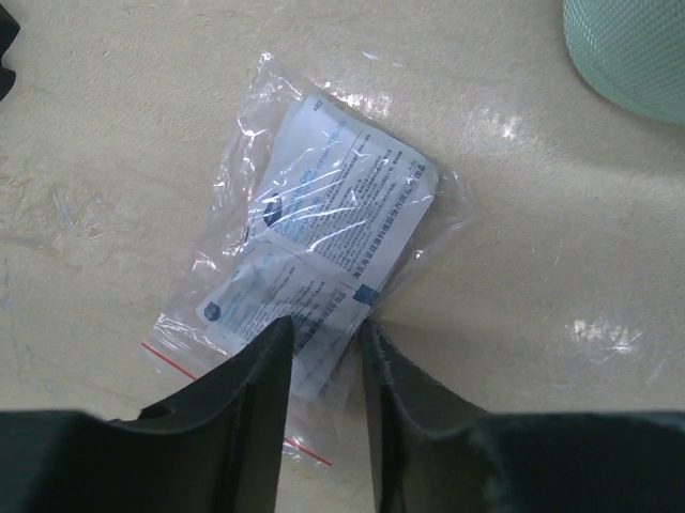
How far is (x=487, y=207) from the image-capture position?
5.32 inches

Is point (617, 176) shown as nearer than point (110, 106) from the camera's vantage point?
Yes

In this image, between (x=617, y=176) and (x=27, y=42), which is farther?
(x=27, y=42)

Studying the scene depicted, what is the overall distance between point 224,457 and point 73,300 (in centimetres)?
15.9

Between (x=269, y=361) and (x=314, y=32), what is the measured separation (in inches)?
4.22

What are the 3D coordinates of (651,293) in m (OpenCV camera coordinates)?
(0.094, 0.010, 0.129)

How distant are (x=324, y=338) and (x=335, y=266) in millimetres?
27

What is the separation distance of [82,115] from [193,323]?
9.3 centimetres

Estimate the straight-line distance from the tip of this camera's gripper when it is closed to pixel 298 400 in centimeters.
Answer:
3.6

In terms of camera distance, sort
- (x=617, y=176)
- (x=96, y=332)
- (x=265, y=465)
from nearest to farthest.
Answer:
1. (x=265, y=465)
2. (x=617, y=176)
3. (x=96, y=332)

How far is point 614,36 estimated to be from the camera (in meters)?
0.093

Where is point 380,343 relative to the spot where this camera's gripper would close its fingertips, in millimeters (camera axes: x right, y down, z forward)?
(17, -1, -33)

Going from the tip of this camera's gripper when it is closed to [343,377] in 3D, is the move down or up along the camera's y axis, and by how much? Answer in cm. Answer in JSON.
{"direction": "down", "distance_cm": 2.0}

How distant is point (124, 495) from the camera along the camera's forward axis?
3.9 centimetres

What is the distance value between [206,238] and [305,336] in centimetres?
5.5

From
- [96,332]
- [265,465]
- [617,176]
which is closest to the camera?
[265,465]

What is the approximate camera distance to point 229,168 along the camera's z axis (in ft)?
0.502

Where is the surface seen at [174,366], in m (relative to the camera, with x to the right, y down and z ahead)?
(-0.073, 0.045, 0.175)

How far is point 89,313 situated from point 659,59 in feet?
0.694

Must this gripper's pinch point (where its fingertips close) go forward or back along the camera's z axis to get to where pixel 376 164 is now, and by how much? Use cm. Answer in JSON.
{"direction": "back", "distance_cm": 2.2}

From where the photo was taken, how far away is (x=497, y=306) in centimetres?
14.0

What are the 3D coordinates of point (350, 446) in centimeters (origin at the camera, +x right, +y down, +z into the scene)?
(0.0, 7.3, 16.2)

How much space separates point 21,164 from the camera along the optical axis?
17.4 cm

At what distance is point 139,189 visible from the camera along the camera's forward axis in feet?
0.536

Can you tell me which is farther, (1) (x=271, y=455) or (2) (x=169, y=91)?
(2) (x=169, y=91)

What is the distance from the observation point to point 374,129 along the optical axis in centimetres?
12.8

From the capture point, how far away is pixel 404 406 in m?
0.075
